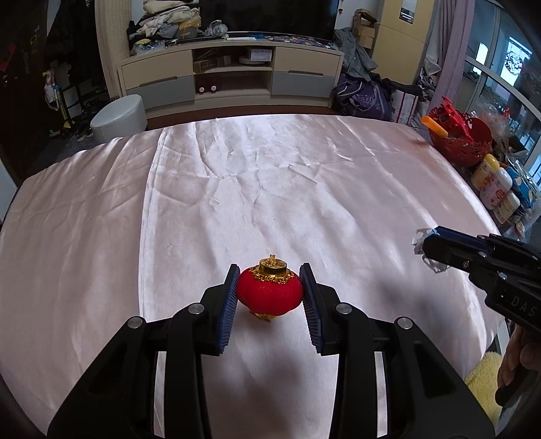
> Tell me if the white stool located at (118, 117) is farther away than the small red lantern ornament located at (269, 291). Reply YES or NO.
YES
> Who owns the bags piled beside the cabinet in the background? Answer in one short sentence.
The photo can't tell me who owns the bags.
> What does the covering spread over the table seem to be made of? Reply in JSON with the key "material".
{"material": "fabric"}
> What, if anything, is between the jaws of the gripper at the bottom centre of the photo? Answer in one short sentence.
It is holding a small red ornament with a gold-coloured top.
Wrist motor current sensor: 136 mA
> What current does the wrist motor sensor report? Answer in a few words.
136 mA
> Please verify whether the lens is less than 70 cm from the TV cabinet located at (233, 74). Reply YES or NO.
NO
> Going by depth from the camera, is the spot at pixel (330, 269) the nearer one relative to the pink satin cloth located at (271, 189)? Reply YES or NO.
YES
